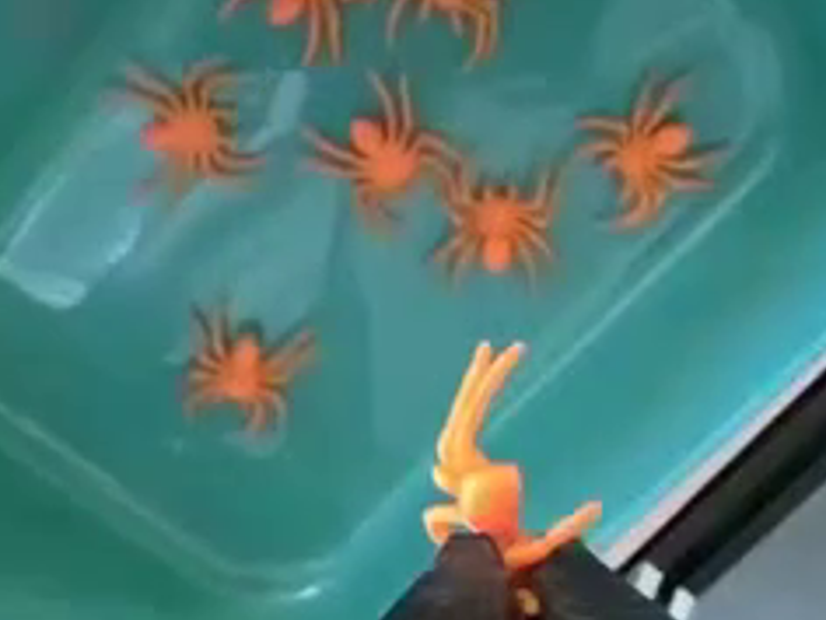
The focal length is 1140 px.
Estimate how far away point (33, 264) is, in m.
0.236
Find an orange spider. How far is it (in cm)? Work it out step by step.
Location: (239, 376)
Edges: (189, 361), (288, 385)
Apparent size = √((288 − 189)² + (385 − 361)²) = 102 px
Physical size ≈ 2.2 cm
Depth = focal length × physical size / apparent size = 1140 × 2.2 / 102 = 24.6 cm
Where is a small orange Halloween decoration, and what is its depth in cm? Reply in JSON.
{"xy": [642, 148], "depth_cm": 23.0}
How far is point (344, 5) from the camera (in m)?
0.216
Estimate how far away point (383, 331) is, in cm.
24.6
